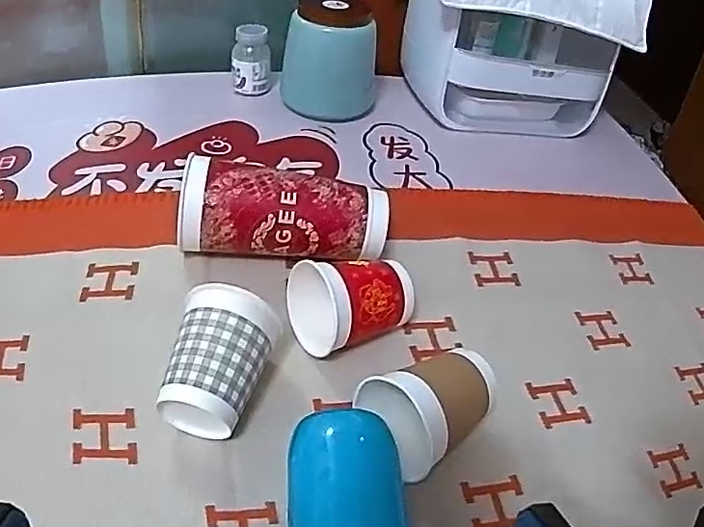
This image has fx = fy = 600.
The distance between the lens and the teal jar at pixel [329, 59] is 61 centimeters.
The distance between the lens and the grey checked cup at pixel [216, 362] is 37 centimeters.
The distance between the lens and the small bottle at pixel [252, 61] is 67 centimeters.
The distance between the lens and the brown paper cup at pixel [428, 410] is 34 centimeters.
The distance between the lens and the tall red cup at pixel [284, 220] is 46 centimeters.
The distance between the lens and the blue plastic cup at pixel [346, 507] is 32 centimeters.
